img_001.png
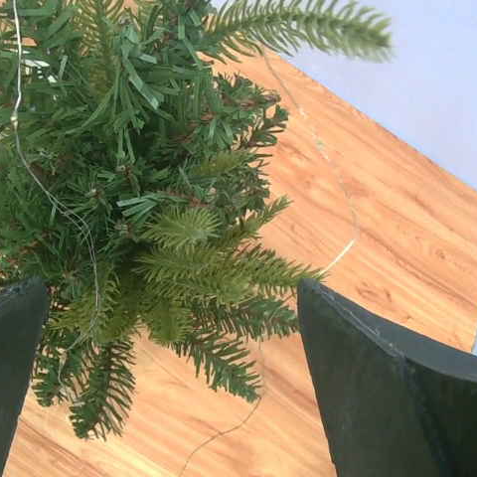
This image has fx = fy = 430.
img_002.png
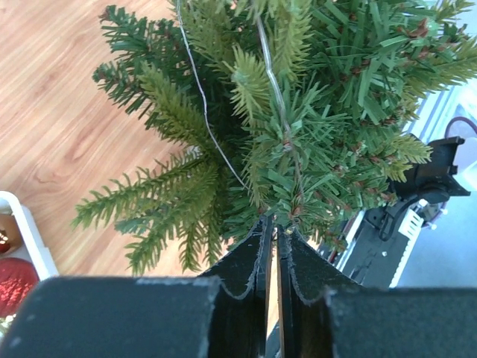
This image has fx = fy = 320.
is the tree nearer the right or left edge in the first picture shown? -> left
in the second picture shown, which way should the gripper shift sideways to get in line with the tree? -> right
